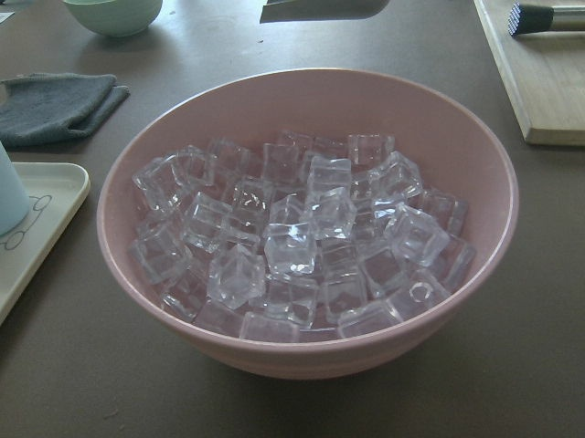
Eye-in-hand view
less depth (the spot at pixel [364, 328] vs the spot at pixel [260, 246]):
The spot at pixel [364, 328]
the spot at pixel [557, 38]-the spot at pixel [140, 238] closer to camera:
The spot at pixel [140, 238]
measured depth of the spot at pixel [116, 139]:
41.5 centimeters
